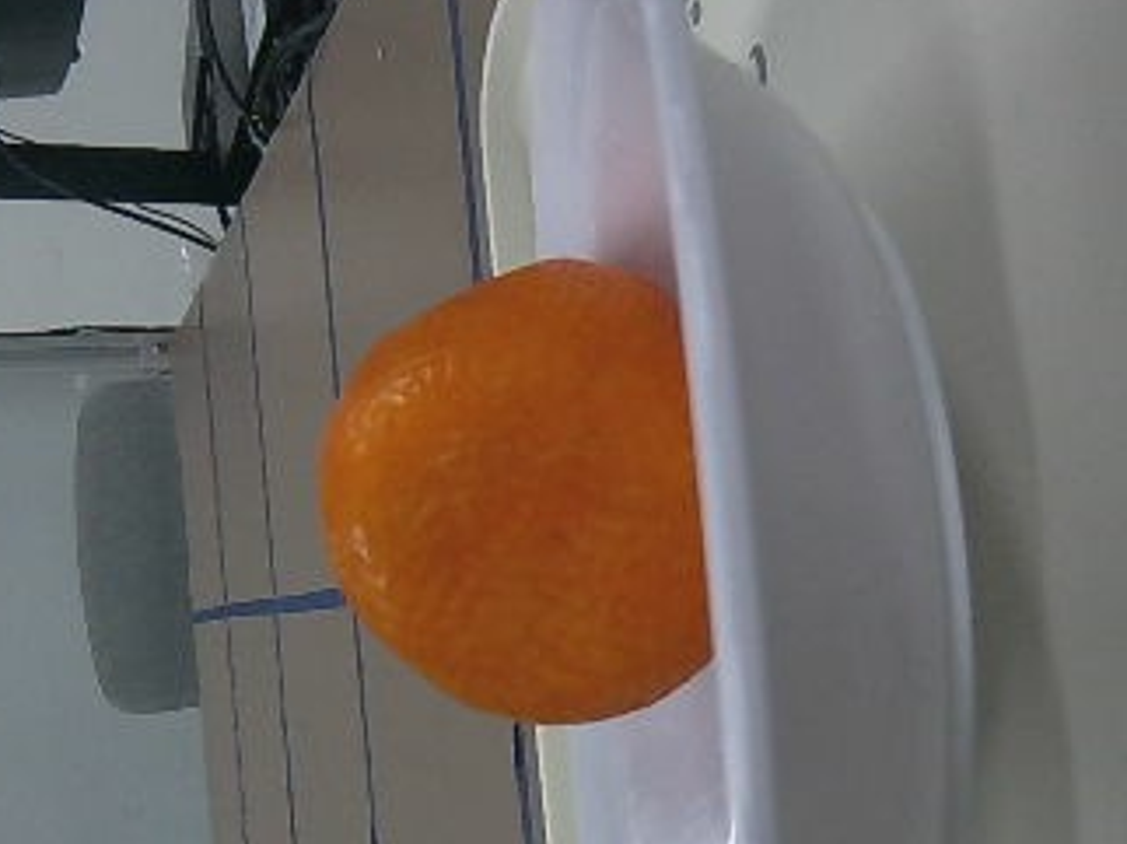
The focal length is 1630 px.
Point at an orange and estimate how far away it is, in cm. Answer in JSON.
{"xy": [509, 502], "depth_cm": 15.8}
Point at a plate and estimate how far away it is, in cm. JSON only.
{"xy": [743, 828], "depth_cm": 12.4}
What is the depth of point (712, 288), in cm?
12.2
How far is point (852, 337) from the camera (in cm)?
16.9
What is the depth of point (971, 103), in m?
0.241
